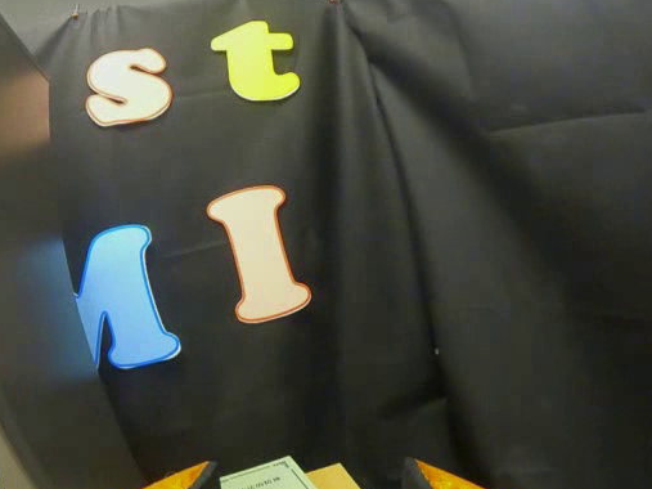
(1) Check which of the surface at (x=142, y=139) and the surface at (x=319, y=268) is farther from the camera.
Solution: the surface at (x=319, y=268)
(2) Where along the depth axis is the surface at (x=349, y=279), counting from the camera?
Solution: 85.6 centimeters
(3) How much distance separates the camera from the surface at (x=301, y=371)?
Solution: 81.0 centimeters
(4) Work out how far the surface at (x=301, y=371) is from the surface at (x=319, y=268).
Solution: 24.7 centimeters
(5) The surface at (x=417, y=110) and the surface at (x=153, y=148): which one is nearer to the camera?
Solution: the surface at (x=153, y=148)
(6) Could you estimate how far the surface at (x=253, y=192) is from the camera?
Solution: 81.0 centimeters
